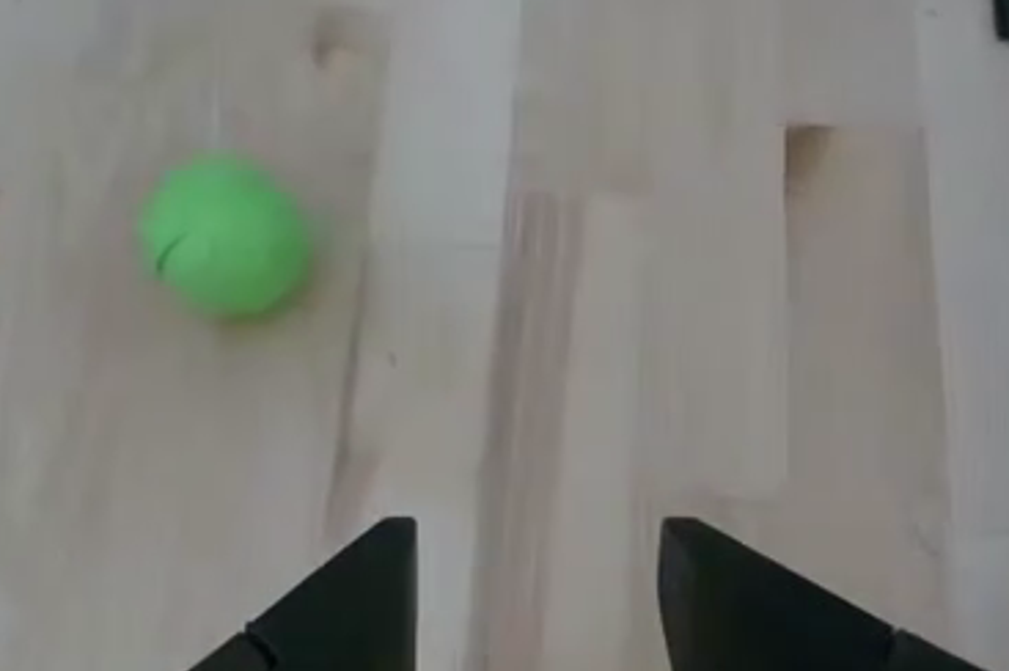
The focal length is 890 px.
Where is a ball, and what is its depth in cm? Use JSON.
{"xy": [221, 221], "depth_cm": 26.7}
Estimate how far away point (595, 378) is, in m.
0.28
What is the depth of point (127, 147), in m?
0.33
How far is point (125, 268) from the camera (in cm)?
31.3
